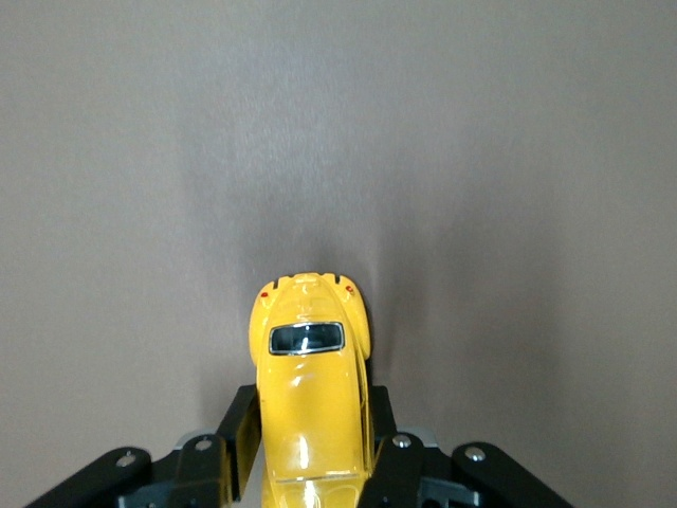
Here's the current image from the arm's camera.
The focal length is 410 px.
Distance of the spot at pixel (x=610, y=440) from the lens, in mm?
171mm
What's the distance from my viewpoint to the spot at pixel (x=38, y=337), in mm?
175mm
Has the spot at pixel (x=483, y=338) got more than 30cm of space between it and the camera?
no
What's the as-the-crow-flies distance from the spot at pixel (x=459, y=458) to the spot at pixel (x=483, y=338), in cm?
7.2cm
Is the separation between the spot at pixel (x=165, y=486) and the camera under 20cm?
yes
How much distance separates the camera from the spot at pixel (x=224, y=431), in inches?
4.9in
